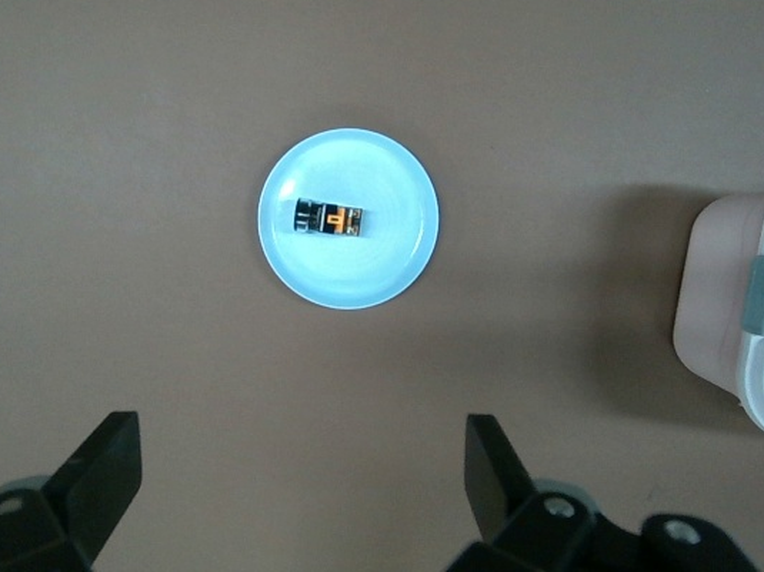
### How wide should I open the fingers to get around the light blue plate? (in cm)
about 18.6 cm

